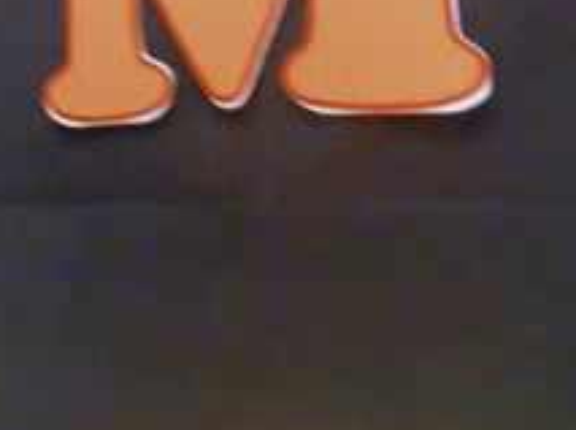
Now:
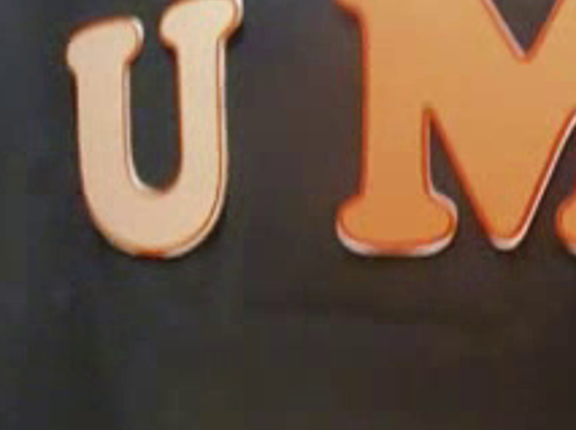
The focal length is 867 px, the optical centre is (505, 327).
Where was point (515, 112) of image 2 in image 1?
out of view
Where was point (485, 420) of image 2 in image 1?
[223, 303]
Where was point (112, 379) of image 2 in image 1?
out of view
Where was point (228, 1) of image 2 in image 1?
out of view
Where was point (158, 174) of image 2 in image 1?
out of view
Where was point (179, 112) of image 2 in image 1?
out of view
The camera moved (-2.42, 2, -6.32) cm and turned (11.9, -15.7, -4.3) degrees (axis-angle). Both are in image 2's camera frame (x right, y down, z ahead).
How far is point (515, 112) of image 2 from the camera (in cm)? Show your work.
Match in image 1: out of view, so can't triangulate
Depth ~ 74.0 cm
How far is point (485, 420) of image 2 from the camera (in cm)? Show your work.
Match in image 1: (223, 303)
Lens distortion: too large to triangulate
Depth ~ 79.7 cm
